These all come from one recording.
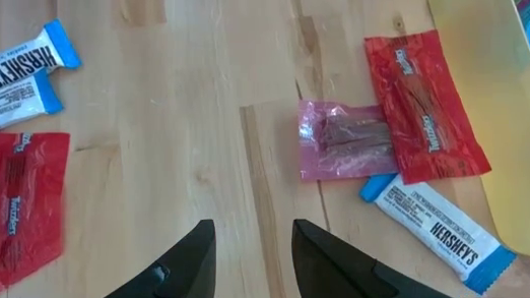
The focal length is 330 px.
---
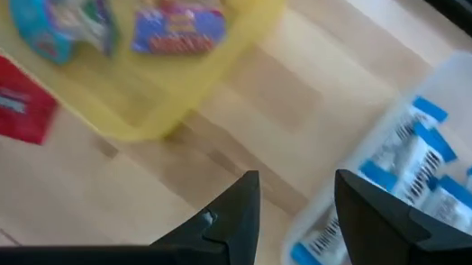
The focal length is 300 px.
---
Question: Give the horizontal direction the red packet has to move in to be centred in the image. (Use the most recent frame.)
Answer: right

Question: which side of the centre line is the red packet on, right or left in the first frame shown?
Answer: left

